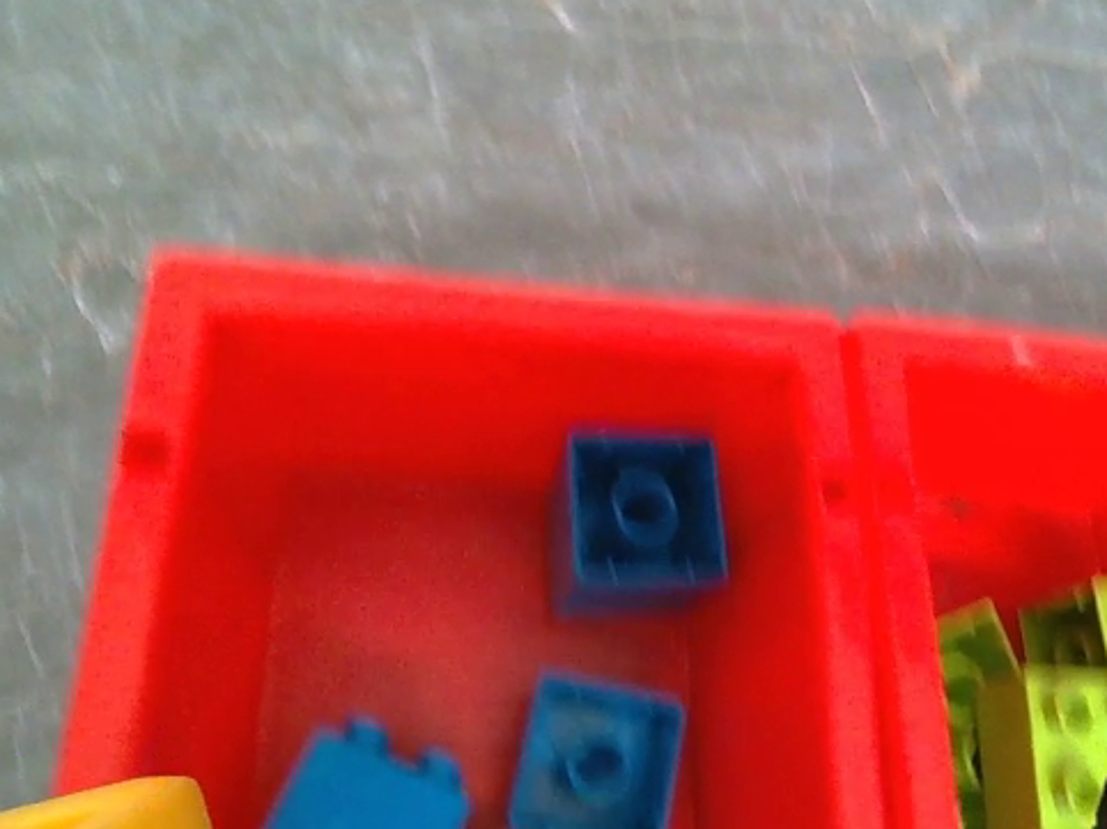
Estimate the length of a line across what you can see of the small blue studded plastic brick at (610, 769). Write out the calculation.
True size ≈ 3.2 cm
Edges: (522, 752), (673, 781)
Size in the image = √((673 - 522)² + (781 - 752)²) = 154 px
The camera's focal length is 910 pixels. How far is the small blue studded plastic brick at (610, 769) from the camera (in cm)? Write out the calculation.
Distance = focal length · true size / size in the image = 910 · 3.2 / 154 = 18.9 cm
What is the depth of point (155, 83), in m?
0.24
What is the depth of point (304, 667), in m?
0.20
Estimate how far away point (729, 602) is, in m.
0.20
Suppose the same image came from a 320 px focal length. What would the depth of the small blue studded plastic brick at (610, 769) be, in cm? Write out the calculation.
Distance = focal length · true size / size in the image = 320 · 3.2 / 154 = 6.6 cm
